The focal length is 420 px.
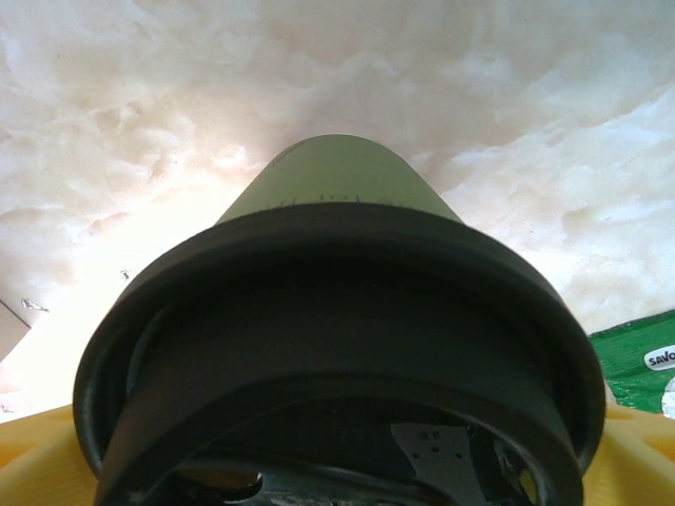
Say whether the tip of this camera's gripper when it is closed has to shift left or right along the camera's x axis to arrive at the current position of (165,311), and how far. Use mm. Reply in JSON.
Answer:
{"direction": "left", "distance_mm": 28}

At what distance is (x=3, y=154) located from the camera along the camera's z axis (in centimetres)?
15.4

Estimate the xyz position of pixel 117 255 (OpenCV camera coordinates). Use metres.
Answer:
(-0.094, -0.001, 0.177)

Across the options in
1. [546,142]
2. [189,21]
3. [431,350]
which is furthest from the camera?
[546,142]

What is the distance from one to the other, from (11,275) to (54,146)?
2.73 inches

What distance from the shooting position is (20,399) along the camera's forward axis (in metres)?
0.220

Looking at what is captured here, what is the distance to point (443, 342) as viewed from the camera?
56 millimetres

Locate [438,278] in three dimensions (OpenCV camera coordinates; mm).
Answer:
(15, 3, 63)

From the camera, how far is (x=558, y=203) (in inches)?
6.54

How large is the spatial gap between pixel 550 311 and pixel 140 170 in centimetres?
15.0

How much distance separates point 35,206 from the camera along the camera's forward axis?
0.165 m

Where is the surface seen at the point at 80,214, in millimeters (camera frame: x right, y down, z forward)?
(-104, -17, 167)

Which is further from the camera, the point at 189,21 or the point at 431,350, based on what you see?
the point at 189,21

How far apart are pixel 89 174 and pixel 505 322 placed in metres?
0.159

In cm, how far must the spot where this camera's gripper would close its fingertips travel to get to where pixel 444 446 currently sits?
2.7

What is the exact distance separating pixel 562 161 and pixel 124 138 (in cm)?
16.5

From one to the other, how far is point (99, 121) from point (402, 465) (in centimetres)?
15.0

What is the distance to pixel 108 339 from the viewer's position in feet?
0.211

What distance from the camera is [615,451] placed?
6.8cm

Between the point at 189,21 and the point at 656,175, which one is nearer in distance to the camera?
the point at 189,21

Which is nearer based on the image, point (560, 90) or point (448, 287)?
point (448, 287)

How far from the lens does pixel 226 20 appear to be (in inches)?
5.24

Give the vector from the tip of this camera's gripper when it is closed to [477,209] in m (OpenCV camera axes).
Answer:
(0.056, -0.055, 0.074)

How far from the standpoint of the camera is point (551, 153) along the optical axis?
0.156 meters

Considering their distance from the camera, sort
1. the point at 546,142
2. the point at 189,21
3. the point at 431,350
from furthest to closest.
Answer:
the point at 546,142 → the point at 189,21 → the point at 431,350

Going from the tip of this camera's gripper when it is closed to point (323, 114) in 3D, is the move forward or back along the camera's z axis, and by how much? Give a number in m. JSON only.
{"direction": "forward", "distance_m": 0.055}

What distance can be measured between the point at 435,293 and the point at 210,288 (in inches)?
1.34
